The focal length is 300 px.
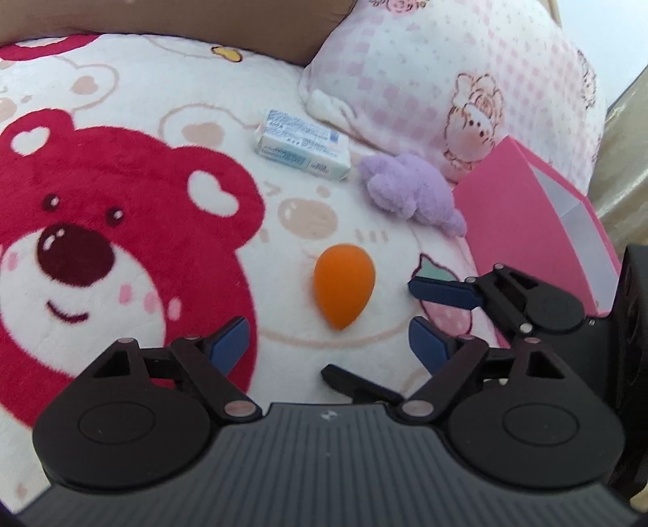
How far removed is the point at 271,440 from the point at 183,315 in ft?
0.39

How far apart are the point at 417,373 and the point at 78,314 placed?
21.7cm

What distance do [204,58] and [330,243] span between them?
250mm

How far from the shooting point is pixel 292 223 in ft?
0.72

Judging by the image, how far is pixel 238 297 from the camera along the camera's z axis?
6.76 inches

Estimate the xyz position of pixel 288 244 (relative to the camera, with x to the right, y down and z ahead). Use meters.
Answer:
(-0.027, -0.005, 0.208)

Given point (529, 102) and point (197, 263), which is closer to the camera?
point (197, 263)

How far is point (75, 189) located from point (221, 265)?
11.6 cm

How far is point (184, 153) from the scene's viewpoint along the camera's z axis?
0.20m

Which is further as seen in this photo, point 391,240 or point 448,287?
point 391,240

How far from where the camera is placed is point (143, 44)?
0.773 ft

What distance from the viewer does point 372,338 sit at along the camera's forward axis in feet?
0.65

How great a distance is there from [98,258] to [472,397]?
18.3cm

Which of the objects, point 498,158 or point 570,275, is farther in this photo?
point 498,158

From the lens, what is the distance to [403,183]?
249 millimetres

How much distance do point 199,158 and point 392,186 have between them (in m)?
0.15

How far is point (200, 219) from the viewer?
184 mm

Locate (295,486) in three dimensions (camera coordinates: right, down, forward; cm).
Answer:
(-0.5, 4.0, 4.0)

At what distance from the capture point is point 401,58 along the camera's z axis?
0.890 feet

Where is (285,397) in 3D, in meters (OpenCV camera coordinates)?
(-0.023, 0.080, 0.152)

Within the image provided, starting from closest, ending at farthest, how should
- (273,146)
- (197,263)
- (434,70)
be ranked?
(197,263) < (273,146) < (434,70)

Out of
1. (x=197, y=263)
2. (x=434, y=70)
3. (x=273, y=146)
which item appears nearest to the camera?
(x=197, y=263)

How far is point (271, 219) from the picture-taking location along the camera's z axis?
0.697 feet
